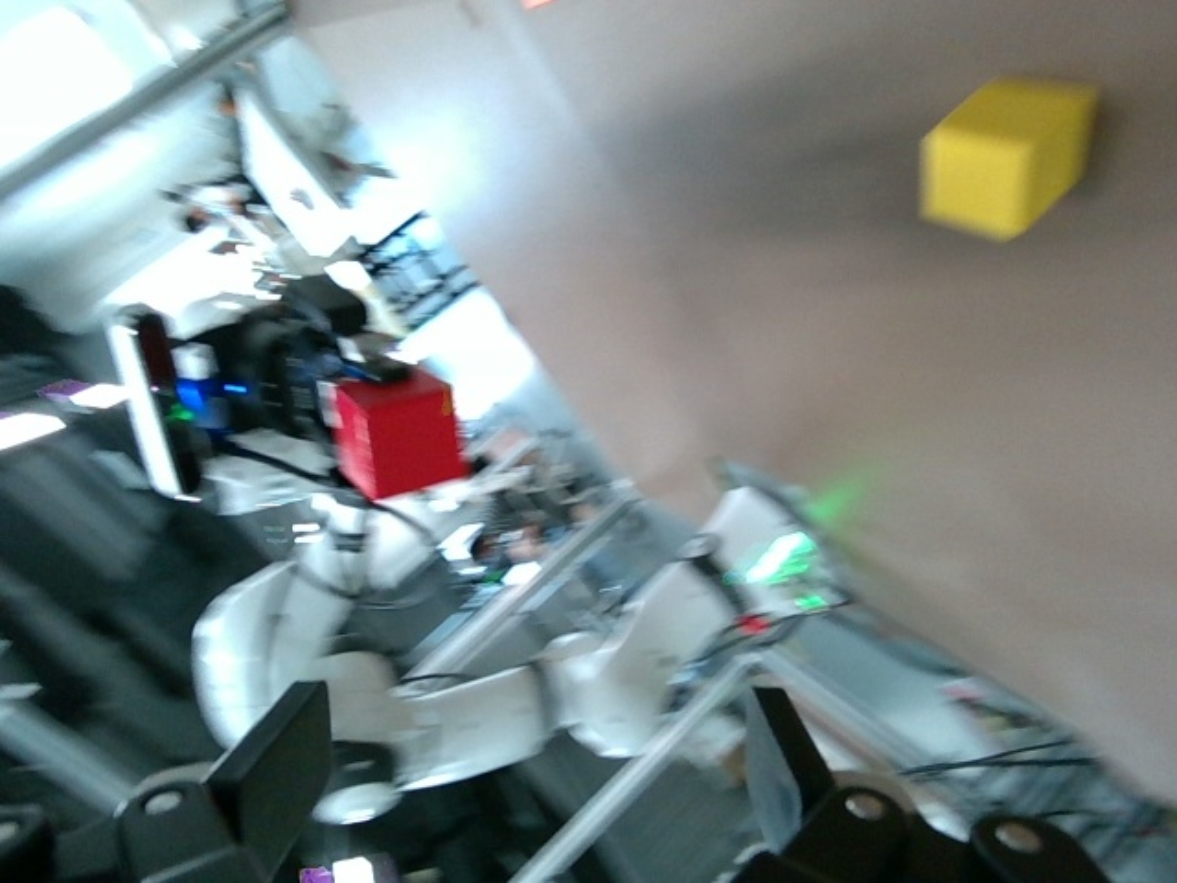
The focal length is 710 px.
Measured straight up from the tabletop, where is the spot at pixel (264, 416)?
~38.4cm.
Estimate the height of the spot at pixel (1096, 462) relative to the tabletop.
~0.0cm.
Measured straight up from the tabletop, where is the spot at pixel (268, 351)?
~35.8cm.
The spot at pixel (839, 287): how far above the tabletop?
~0.0cm.
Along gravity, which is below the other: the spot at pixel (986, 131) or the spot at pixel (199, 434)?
The spot at pixel (986, 131).
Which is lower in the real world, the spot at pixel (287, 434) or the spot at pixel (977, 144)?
The spot at pixel (977, 144).
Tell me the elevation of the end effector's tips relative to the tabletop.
~35.1cm.
